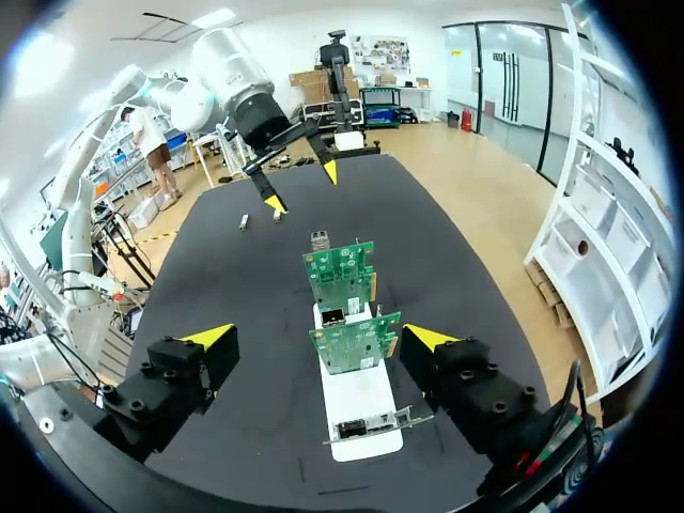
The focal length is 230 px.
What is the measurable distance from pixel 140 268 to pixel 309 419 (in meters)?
2.225

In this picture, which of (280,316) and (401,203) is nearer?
(280,316)

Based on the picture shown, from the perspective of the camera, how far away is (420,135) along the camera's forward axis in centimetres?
300.6

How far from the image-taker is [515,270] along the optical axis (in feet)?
3.642

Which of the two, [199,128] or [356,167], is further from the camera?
[356,167]

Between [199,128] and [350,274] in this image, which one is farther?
[199,128]

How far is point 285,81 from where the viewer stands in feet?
9.461

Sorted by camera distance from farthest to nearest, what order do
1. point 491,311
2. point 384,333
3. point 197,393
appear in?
point 491,311 > point 384,333 > point 197,393

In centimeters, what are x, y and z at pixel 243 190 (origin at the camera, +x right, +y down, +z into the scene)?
(-25.7, -17.8, 64.5)

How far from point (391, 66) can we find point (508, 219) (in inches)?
136.67

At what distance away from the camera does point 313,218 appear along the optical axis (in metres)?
0.491

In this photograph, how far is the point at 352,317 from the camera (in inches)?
11.54

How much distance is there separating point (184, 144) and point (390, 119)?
3.657 m

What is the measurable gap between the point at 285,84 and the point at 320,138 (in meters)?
3.660

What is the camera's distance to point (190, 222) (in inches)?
22.34

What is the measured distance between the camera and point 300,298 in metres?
0.345

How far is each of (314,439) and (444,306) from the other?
0.255 m

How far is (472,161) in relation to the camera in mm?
2255

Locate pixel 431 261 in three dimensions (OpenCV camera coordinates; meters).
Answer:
(0.180, 0.022, 0.360)

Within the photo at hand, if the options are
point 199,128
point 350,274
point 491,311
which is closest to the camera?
point 350,274

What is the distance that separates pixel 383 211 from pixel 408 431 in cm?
41.8

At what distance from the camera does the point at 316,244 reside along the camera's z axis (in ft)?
0.662

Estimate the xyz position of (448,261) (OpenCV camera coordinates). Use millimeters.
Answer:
(212, 22, 354)
